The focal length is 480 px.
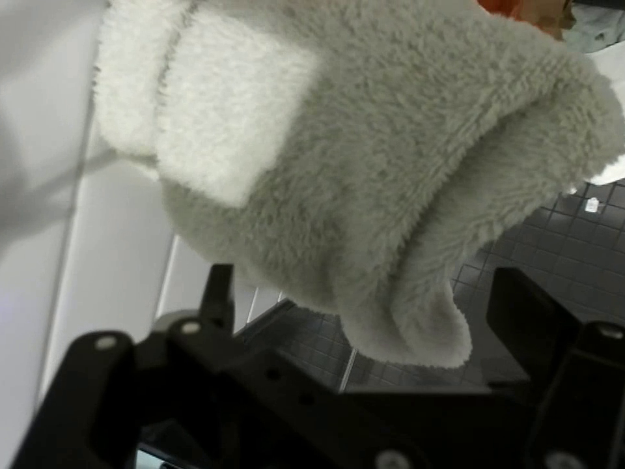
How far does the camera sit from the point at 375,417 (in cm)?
8.1

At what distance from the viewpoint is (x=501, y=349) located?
4.697ft

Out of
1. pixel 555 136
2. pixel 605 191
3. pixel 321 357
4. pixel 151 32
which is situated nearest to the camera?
pixel 555 136

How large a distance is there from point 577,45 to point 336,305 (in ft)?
4.09

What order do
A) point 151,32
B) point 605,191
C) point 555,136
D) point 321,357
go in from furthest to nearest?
point 321,357, point 605,191, point 151,32, point 555,136

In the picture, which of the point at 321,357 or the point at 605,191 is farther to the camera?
the point at 321,357

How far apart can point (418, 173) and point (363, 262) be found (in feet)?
0.10

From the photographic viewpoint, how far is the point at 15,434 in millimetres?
179

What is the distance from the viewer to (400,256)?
0.14m

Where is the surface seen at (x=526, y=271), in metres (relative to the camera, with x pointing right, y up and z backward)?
(0.595, -0.105, -1.387)

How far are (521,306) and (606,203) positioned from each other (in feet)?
4.37

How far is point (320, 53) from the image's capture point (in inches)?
5.31

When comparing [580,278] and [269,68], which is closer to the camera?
[269,68]

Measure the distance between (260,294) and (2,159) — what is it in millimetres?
297

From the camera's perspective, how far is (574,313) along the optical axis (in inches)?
53.09

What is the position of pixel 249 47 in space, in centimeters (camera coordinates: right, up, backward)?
(-1.9, 5.5, -13.9)

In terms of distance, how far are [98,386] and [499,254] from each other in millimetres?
1440

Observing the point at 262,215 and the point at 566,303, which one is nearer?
the point at 262,215

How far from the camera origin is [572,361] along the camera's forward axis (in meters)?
0.10

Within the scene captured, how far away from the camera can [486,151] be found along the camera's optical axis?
5.08 inches

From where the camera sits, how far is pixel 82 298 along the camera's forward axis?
0.19m

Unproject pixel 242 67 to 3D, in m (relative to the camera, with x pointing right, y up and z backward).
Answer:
(-0.021, 0.050, -0.141)
